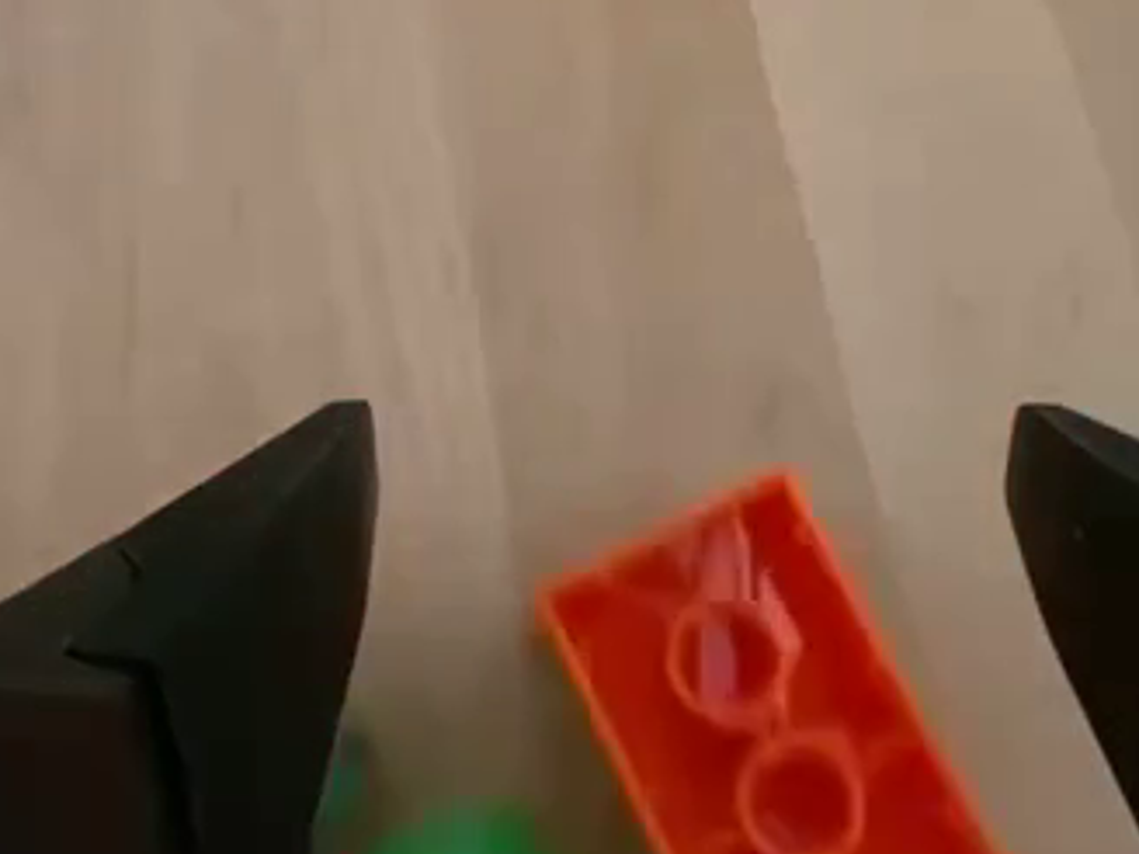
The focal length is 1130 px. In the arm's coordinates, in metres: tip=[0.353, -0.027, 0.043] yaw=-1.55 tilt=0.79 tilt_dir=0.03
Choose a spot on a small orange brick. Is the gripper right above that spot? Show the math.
Small orange brick: pixel (762, 723)
Spot straight below the gripper: (694, 487)
Error right in the image ≈ 0.006 m
Error up in the image ≈ -0.024 m
Image right, in the arm's axes = (cos(yaw), sin(yaw)) = (cos(-1.55), sin(-1.55)) = (0.021, -1.000)
Image up, in the arm's axes = (-sin(yaw), cos(yaw)) = (1.000, 0.021)
Move = error right × image right + error up × image up = 0.006 × (0.021, -1.000) + (-0.024) × (1.000, 0.021) = (-0.024, -0.007) m
Goal = tip + move = (0.353, -0.027) + (-0.024, -0.007) = (0.329, -0.034) m
Length of the move = √((-0.024)² + (-0.007)²) = 0.025 m
Lined up (within 0.02 m)? 0.025 ≥ 0.02, so no
